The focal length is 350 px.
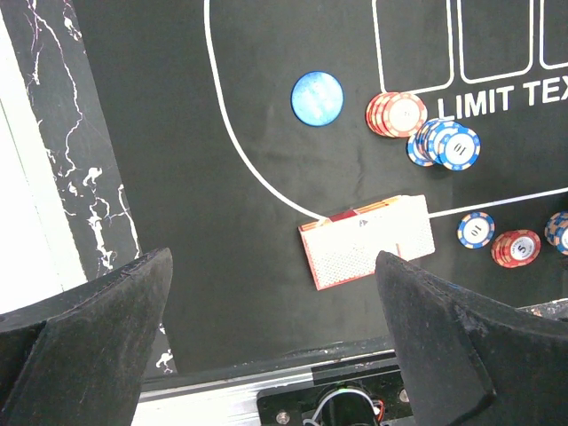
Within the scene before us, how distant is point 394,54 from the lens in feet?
1.060

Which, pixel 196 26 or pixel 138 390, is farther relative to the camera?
pixel 196 26

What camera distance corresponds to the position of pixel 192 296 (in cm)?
36.7

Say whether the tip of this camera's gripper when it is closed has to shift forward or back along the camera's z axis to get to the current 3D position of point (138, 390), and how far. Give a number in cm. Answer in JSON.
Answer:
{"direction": "back", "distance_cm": 3.3}

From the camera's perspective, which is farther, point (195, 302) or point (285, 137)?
point (195, 302)

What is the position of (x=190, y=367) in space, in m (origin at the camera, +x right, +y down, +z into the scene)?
(-0.098, 0.171, 0.388)

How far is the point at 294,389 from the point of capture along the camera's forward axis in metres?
0.405

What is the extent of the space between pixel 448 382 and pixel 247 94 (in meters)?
0.291

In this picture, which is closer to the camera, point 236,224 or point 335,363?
point 236,224

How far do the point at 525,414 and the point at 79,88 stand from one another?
0.369 metres

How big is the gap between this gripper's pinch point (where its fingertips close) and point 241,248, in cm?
21.2

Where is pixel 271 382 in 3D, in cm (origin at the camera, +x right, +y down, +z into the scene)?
(-0.7, 19.4, 40.3)

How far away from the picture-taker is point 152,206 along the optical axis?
342 mm

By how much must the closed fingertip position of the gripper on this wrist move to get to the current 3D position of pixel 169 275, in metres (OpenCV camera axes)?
(-0.045, 0.008, 0.002)

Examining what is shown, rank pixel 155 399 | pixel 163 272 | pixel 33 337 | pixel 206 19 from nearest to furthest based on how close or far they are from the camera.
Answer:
1. pixel 33 337
2. pixel 163 272
3. pixel 206 19
4. pixel 155 399

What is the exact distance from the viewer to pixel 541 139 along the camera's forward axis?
1.152 ft

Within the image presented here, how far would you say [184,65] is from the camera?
1.029 feet

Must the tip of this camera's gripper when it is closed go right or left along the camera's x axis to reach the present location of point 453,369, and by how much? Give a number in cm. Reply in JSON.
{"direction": "right", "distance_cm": 4.6}

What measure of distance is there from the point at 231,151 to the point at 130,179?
0.333ft

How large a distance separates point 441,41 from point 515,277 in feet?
0.878

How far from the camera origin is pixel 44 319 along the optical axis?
0.075 metres

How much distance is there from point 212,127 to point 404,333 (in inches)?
10.41

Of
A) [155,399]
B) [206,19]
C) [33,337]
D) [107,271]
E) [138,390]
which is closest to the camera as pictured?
[33,337]

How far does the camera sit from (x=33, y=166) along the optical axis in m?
0.326

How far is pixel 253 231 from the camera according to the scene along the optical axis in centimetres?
35.5

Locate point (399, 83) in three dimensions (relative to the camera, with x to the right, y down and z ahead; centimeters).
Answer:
(11.7, -12.6, 32.9)

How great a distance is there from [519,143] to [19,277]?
528 millimetres
